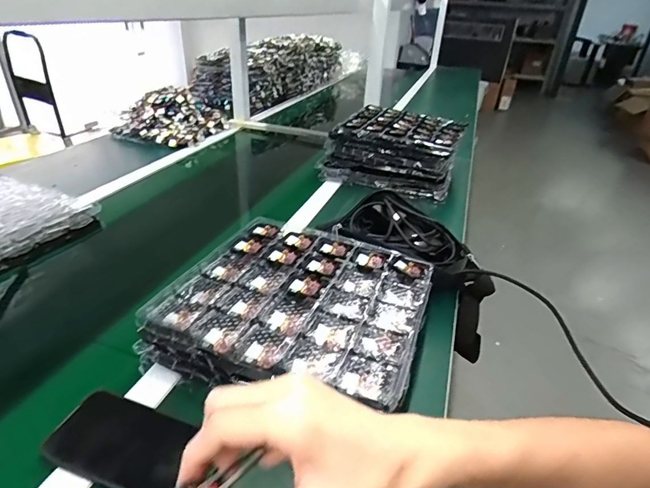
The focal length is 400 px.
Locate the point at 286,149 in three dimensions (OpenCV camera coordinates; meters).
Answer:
(-0.160, -0.394, 1.680)

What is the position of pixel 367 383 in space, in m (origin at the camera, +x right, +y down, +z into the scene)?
(0.041, 0.134, 0.391)

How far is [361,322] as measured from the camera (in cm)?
46.4

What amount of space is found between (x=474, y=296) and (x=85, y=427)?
0.538m

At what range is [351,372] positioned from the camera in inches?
15.79

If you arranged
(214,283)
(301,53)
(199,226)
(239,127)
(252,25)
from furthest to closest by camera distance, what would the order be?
(252,25)
(301,53)
(199,226)
(239,127)
(214,283)

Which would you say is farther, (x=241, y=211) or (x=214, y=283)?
(x=241, y=211)

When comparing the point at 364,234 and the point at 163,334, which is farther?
the point at 364,234

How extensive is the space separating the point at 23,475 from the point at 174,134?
0.931 meters

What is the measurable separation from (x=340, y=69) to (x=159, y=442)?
2.370 m

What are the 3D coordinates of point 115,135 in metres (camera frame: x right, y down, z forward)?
(-0.632, -0.326, 1.221)

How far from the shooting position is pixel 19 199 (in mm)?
698

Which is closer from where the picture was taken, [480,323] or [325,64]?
[480,323]

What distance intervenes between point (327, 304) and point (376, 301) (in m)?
0.062

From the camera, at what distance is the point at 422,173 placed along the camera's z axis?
91.5cm

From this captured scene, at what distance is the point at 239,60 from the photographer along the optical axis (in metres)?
1.306

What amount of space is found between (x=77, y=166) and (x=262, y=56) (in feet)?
2.743

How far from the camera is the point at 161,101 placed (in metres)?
1.225

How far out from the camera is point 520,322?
58.1 centimetres

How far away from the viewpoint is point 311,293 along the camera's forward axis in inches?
19.18

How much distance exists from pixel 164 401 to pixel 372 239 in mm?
342

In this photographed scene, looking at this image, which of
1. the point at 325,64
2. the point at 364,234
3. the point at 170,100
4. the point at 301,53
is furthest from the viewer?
the point at 325,64

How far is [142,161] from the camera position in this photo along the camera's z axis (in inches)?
42.89
